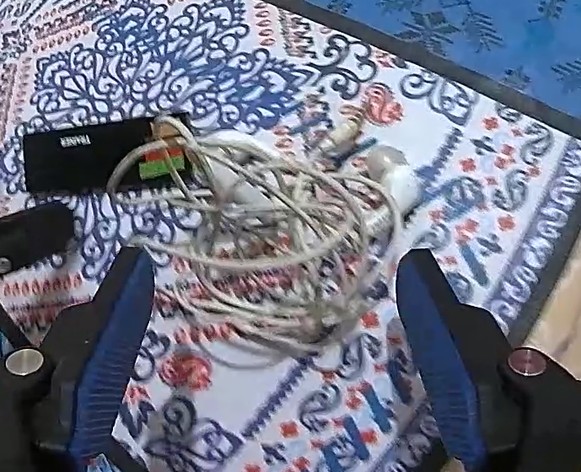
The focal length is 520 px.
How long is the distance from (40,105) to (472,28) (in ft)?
0.615

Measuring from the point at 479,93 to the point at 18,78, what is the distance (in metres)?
0.209

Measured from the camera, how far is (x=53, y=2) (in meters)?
0.236

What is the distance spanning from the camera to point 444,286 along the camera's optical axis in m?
0.106

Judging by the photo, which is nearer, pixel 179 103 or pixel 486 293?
pixel 486 293

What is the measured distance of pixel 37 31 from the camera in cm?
23.1

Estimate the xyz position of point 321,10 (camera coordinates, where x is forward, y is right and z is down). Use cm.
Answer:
(19.2, 1.3, -8.8)

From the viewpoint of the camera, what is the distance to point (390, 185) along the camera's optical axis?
16.4 centimetres

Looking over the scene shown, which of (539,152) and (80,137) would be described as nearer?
(539,152)

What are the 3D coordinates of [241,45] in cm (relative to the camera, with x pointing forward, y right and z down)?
(19.5, -1.9, -7.5)

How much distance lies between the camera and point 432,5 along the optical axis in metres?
0.180

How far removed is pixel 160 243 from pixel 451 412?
0.391 feet

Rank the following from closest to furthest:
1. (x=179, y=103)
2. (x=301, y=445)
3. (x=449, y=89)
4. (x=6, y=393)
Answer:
(x=6, y=393), (x=301, y=445), (x=449, y=89), (x=179, y=103)

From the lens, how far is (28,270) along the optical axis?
0.186 metres

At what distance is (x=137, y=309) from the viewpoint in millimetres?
110

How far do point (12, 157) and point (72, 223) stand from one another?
2.56 inches

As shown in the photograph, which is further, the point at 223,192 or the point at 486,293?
the point at 223,192

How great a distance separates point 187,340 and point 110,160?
0.073 metres

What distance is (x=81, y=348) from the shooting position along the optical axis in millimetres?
85

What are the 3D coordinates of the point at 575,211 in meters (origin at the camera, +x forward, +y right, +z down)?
(0.145, 0.089, -0.004)

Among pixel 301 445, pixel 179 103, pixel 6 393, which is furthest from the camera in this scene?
pixel 179 103

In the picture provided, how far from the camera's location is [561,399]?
0.073 m

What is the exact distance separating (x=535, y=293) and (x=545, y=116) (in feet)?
0.197
